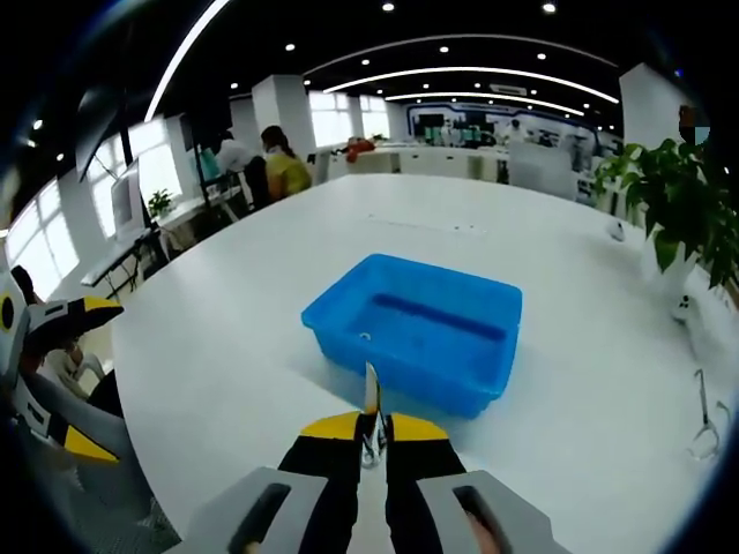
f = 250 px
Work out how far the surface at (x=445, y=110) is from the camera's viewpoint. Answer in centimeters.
429.2 cm.
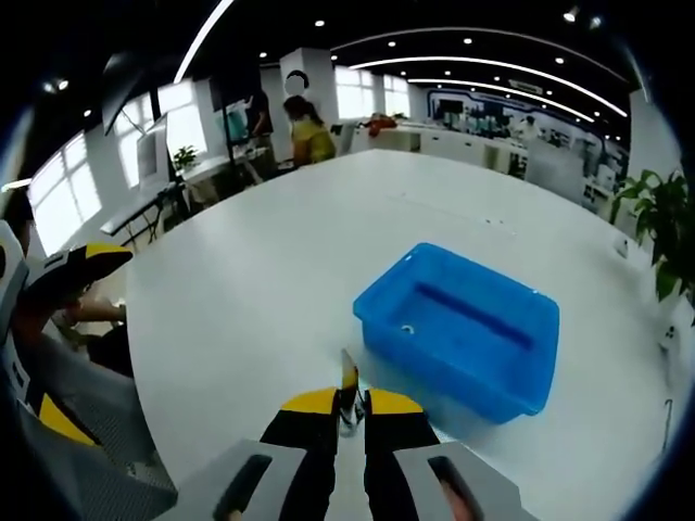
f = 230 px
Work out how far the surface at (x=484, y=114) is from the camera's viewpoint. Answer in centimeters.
340.3 cm.
